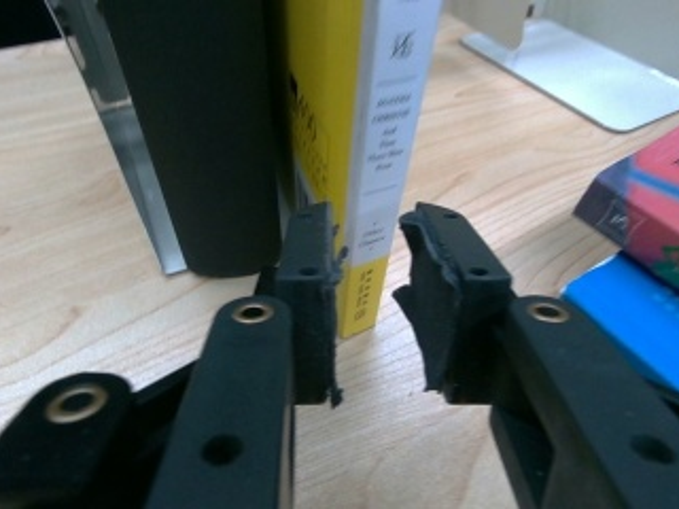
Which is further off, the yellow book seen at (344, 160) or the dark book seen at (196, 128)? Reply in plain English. The dark book is further away.
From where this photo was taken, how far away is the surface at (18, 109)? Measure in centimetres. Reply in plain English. 25.9 cm.
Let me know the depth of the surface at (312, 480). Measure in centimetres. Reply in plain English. It's 13.0 cm away.
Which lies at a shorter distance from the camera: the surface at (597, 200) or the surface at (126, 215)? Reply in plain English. The surface at (597, 200) sits closer.
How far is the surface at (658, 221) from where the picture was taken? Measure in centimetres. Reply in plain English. That's 13.0 cm.
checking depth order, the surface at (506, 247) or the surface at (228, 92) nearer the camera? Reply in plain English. Pretty sure it's the surface at (228, 92).
